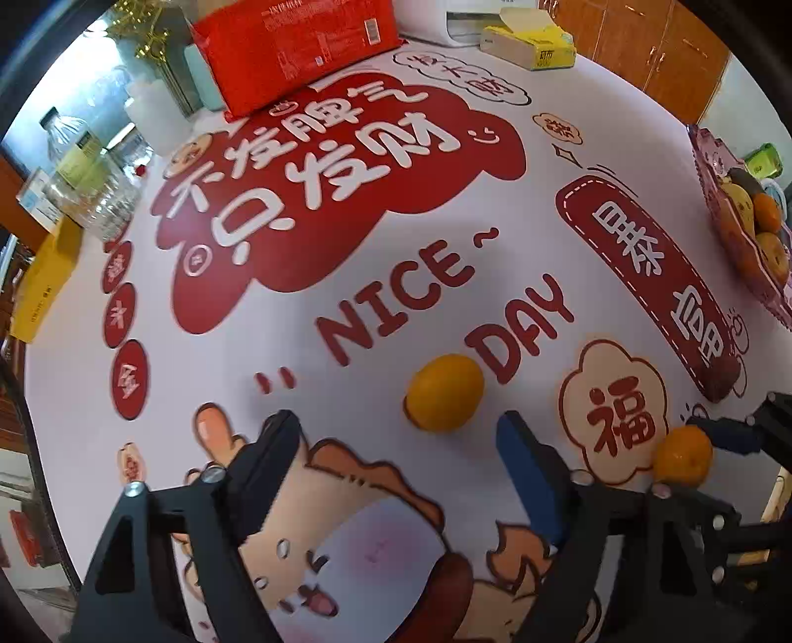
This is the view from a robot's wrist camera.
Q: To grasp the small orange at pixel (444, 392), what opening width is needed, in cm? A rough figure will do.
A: 3 cm.
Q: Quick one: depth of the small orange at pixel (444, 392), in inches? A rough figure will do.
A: 5 in.
